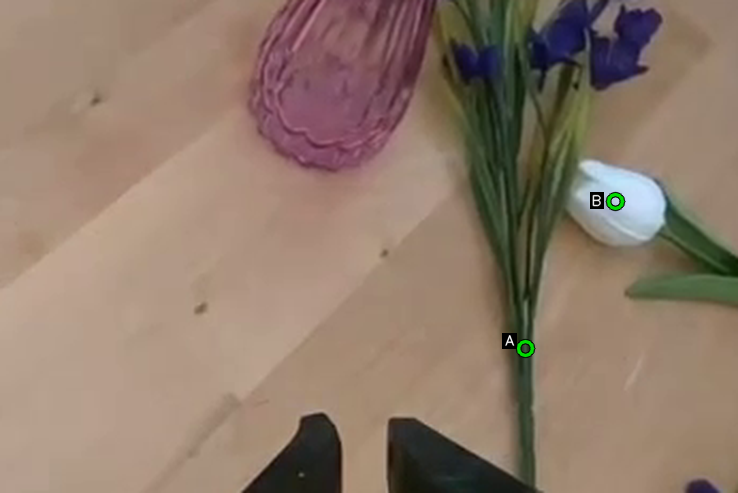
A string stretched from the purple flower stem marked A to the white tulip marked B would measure 0.08 m.
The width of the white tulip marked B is 0.04 m.
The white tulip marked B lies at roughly 0.31 m from the camera.
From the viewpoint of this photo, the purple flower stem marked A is 0.29 m away.
